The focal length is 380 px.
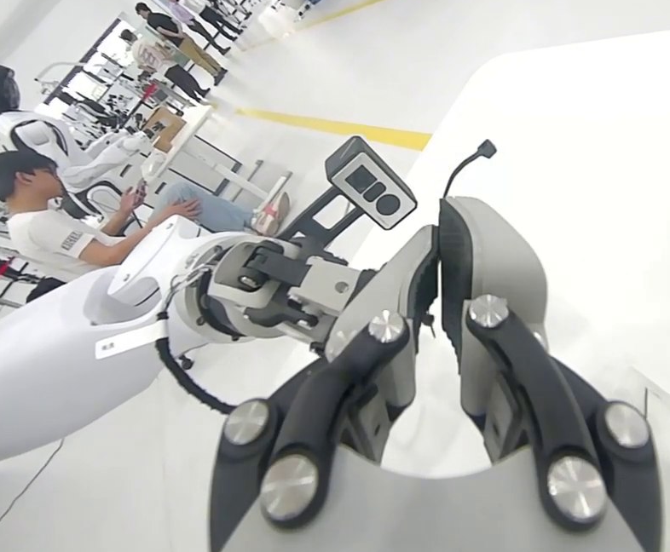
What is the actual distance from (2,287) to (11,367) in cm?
561.2

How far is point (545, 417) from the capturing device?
63 millimetres

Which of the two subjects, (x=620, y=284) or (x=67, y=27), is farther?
(x=67, y=27)

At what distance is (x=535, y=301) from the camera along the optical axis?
89 millimetres

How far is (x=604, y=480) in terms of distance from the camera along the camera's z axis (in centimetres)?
5.9

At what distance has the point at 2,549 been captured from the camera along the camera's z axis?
10.856 feet

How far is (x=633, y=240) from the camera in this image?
25.5 centimetres

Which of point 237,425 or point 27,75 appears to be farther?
point 27,75

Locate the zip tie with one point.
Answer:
[483,151]

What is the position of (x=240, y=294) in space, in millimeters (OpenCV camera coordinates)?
(-43, 7, 217)

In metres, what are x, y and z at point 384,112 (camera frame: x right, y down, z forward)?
(0.312, -1.023, 2.252)

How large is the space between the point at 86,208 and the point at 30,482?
2037 millimetres

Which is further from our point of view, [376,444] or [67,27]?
[67,27]

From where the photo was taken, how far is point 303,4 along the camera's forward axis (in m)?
4.939

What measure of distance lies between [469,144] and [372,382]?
0.461m

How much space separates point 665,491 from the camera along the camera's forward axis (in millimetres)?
198

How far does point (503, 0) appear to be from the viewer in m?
1.788

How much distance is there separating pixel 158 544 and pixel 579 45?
2.358 metres
